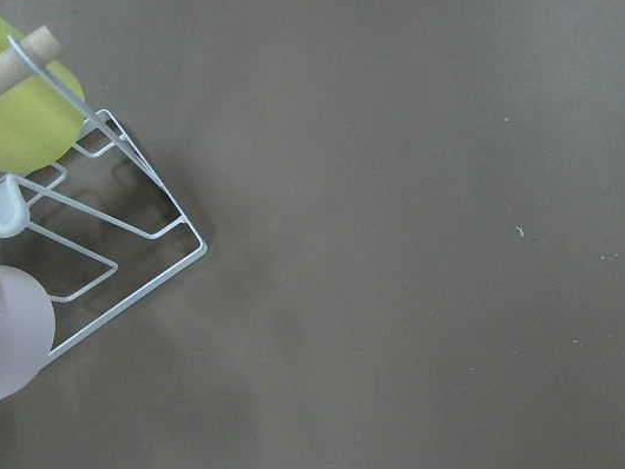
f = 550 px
Query: The surface at 153,325 is how far from the surface at 149,218?
Result: Approximately 7.8cm.
Query: Checking: how far is the surface at 219,162 from my camera right now?
Result: Approximately 41.5cm.
Query: Please tell me the depth of the surface at 288,87 as seen from the camera.
Result: Approximately 42.6cm.
Query: i need the depth for the surface at 153,325
Result: Approximately 38.8cm.
Query: Say the depth of the surface at 86,18.
Result: Approximately 45.0cm.
Query: From the camera, how far is the surface at 149,218?
Result: Approximately 40.6cm.
Query: What's the 3D distance the surface at 86,18 to the surface at 288,87?
Result: Approximately 17.3cm.
Query: Depth of the surface at 465,31 from the viewer?
Result: Approximately 43.0cm.
